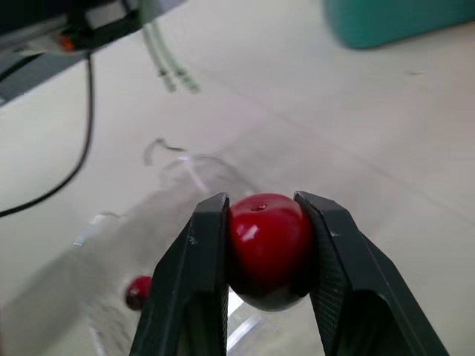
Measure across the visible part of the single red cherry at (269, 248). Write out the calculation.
Physical span ≈ 3.2 cm
Endpoints: (267, 310), (272, 194)
Span in pixels = √((272 - 267)² + (310 - 194)²) = 116 px
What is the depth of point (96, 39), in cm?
14.2
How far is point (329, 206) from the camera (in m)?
0.08
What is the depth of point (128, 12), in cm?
14.7
